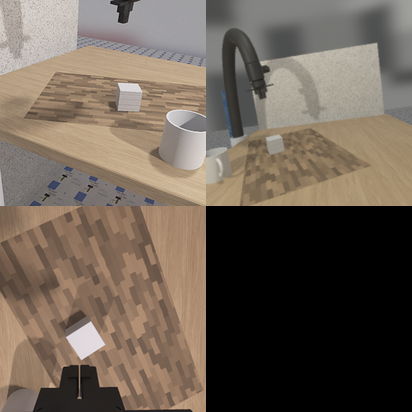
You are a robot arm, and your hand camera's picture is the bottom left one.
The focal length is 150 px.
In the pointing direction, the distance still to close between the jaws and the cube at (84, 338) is 16.0cm.
